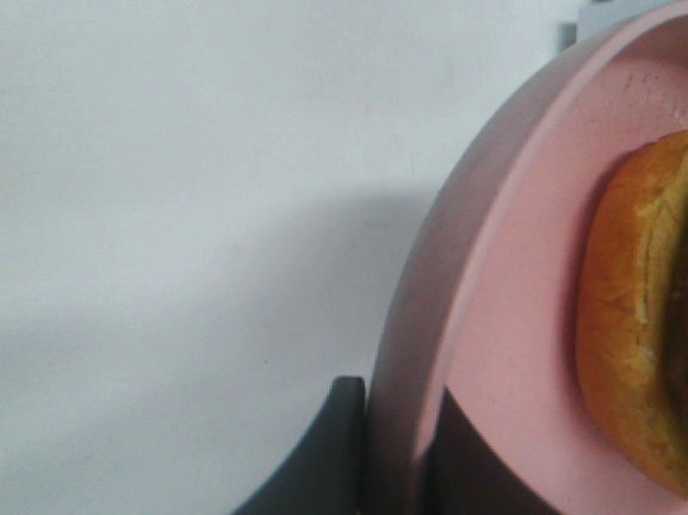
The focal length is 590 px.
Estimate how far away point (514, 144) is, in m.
0.097
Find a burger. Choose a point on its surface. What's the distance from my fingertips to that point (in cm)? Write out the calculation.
Where the fingertips would meet: at (382, 418), depth ≈ 12.0 cm
Burger: at (644, 322), depth ≈ 13.6 cm
Forward = object depth - fingertip depth = 13.6 - 12.0 = 1.6 cm
Right of the fingertips ≈ 5.9 cm
Down from the fingertips ≈ -1.8 cm
Distance = sqrt(forward^2 + right^2 + down^2) = sqrt(1.6^2 + 5.9^2 + (-1.8)^2) = 6.4 cm
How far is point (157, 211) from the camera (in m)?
0.249
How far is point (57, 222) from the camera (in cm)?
22.7
